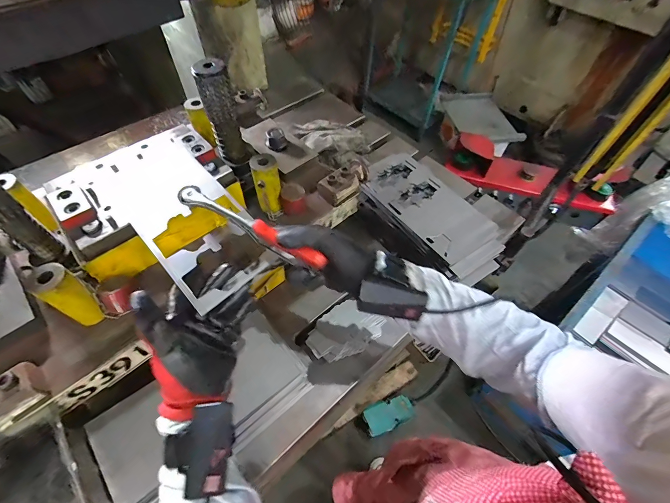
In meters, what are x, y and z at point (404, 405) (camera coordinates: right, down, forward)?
(0.269, 0.595, 1.264)

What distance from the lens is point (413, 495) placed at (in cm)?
42.4

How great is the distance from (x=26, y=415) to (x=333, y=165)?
0.697 metres

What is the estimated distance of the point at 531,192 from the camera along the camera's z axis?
1.161 metres

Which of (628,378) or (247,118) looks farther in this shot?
(247,118)

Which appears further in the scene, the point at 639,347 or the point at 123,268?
the point at 639,347

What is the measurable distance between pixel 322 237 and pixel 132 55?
2.278 meters

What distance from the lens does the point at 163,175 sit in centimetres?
47.6

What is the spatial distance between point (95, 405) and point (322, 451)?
0.953 m

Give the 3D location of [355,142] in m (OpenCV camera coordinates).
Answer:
(0.050, -0.266, 0.797)

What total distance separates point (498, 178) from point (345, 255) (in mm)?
1070

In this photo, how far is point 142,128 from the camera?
1.225 metres

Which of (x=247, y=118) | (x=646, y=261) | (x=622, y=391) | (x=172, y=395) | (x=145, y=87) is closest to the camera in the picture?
(x=622, y=391)

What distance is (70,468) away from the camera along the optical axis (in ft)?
1.161

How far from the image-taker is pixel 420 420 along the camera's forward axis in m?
1.239

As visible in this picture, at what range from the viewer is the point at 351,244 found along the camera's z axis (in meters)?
0.362

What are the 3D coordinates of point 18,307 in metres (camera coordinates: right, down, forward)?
(-0.410, 0.073, 0.424)

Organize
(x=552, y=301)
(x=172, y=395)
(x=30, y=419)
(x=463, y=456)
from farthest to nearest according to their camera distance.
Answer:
(x=552, y=301) → (x=463, y=456) → (x=30, y=419) → (x=172, y=395)

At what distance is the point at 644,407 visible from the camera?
23.5 cm

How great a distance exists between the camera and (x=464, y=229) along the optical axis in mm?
660

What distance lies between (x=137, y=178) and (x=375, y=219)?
0.427 m

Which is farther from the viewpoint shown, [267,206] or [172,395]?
[267,206]

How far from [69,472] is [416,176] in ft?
2.288
